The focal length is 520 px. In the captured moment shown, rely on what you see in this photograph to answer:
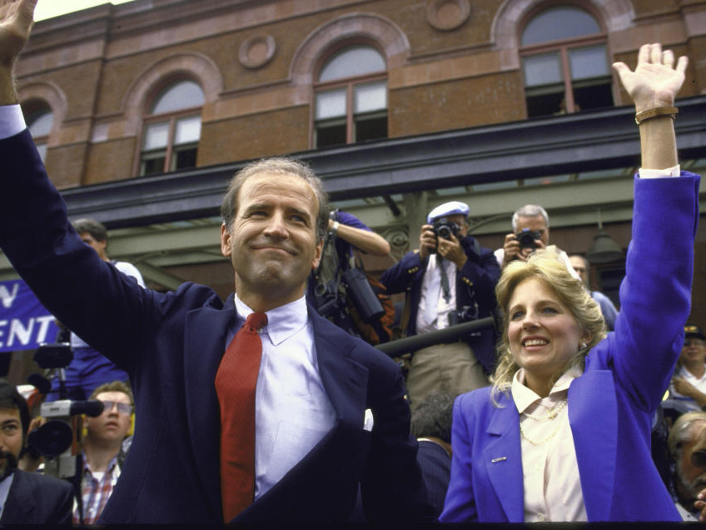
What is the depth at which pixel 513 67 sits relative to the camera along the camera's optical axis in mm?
8667

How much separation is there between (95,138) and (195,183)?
491 cm

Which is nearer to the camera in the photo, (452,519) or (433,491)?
(452,519)

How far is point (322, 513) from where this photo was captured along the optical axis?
1203 millimetres

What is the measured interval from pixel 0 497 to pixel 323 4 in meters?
9.71

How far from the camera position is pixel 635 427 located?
5.10 ft

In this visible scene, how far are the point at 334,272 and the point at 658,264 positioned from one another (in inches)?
86.1

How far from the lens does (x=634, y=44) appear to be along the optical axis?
820 cm

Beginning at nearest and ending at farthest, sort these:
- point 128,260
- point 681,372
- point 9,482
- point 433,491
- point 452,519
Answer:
point 452,519 → point 433,491 → point 9,482 → point 681,372 → point 128,260

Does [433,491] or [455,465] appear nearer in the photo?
[455,465]

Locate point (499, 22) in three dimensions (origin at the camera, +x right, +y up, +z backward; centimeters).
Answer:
(253, 418, -892)

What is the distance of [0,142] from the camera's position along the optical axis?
1.11 m

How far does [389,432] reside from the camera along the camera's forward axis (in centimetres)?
147

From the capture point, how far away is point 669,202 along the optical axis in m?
1.43

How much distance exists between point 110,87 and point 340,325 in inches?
415

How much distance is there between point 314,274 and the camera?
3353 millimetres

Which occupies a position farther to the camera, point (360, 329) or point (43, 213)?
point (360, 329)

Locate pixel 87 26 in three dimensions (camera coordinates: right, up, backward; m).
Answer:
(-5.94, 5.34, -11.90)

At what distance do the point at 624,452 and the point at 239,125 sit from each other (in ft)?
31.8

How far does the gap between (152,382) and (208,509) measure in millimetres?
339

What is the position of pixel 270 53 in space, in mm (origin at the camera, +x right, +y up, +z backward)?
(-1604, 4105, -10212)

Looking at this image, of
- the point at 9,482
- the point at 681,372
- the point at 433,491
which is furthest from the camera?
the point at 681,372

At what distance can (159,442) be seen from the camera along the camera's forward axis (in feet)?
3.94
